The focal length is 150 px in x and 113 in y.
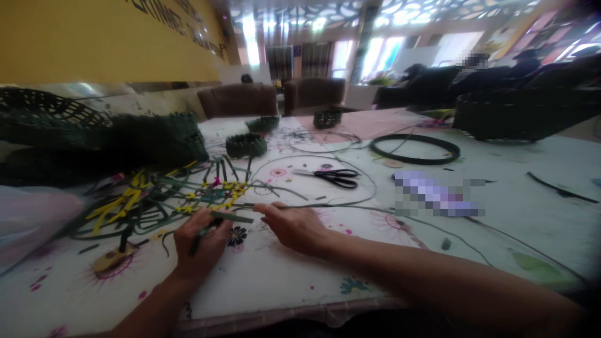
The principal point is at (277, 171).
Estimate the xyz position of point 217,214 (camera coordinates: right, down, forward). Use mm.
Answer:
(-81, 76, 196)

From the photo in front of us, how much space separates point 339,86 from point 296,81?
17.67 inches

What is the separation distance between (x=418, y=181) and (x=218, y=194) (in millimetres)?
502

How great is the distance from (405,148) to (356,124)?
0.38 m

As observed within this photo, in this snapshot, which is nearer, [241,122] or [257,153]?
[257,153]

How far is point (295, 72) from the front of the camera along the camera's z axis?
4.34m

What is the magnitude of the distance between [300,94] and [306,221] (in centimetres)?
166.2

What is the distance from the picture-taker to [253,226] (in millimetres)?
314

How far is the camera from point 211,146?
2.377ft

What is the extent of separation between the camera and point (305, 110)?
4.923ft

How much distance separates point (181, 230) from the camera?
8.23 inches

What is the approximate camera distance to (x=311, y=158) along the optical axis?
1.775 ft

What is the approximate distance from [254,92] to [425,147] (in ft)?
4.61

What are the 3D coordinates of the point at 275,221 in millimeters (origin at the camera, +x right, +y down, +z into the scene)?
(-4, 94, 208)

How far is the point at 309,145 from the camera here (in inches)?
25.18

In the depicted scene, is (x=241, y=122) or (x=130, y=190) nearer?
(x=130, y=190)

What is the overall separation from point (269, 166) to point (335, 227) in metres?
0.32

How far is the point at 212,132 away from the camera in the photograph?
88.2cm

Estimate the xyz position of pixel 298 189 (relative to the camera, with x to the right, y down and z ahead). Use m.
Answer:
(0.058, 0.064, 0.397)

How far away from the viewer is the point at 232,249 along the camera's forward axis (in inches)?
10.74
